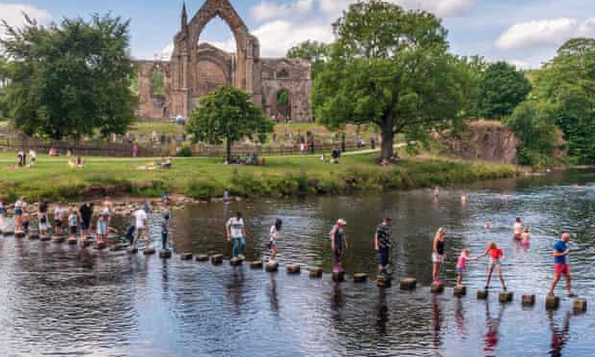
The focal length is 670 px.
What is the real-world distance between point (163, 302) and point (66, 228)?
1755 centimetres

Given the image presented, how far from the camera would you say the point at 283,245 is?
1267 inches

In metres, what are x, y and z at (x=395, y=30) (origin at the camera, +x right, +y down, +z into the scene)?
(10.06, -15.15, 67.46)

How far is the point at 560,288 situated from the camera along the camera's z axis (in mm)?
23273

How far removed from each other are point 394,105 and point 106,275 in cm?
4504

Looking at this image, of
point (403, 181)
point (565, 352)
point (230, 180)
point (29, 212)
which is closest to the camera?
point (565, 352)

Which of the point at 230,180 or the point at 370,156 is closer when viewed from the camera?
the point at 230,180

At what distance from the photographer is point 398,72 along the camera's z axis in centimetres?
6384

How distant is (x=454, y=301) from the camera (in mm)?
21113

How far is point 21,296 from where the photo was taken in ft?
72.6

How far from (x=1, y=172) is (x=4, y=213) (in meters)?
9.31

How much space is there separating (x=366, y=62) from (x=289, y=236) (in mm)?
33379

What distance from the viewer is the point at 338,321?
1916 centimetres

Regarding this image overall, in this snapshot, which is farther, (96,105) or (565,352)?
(96,105)

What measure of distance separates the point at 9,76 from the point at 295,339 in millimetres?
56861

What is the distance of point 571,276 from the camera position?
83.2 feet

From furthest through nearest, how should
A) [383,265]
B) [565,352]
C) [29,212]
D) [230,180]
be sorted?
[230,180]
[29,212]
[383,265]
[565,352]

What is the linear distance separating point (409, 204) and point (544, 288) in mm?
26293

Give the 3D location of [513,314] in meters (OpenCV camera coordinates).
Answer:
(6.49, 4.08, 19.64)

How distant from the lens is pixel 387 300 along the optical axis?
2130cm

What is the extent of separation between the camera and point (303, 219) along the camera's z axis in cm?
4096

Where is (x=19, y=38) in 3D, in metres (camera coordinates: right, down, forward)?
(-26.10, -13.27, 65.31)

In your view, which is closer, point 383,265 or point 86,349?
point 86,349
